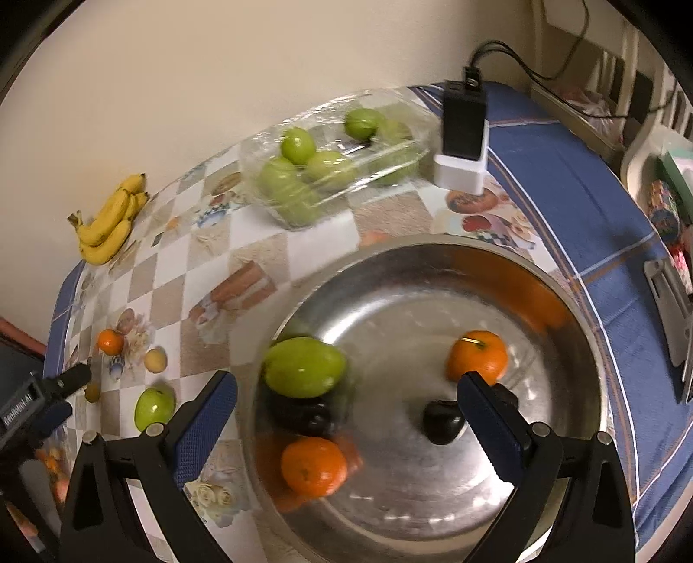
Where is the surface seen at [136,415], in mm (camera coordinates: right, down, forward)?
(-195, 110, 173)

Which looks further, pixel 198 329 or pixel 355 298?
pixel 198 329

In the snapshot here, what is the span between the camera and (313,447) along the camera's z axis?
0.14 meters

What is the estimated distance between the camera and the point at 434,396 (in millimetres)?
157

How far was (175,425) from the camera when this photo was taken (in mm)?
65

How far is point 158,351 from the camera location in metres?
0.22

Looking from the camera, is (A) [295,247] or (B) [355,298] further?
(A) [295,247]

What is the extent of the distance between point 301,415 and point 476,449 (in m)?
0.12

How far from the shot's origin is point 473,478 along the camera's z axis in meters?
0.13

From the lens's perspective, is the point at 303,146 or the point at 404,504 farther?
the point at 303,146

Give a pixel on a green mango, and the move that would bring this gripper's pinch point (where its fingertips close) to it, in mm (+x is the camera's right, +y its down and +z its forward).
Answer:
(304, 367), offset (-24, 3, 16)

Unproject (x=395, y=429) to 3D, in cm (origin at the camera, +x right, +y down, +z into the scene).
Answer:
(3.2, 8.5, 15.5)

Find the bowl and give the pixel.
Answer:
[576, 312]

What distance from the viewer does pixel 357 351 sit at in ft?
0.60

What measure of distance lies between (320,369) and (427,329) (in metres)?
0.08

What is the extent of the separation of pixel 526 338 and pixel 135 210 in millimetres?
614

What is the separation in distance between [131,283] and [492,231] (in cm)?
45.1

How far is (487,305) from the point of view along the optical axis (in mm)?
167

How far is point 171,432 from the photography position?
0.200 feet
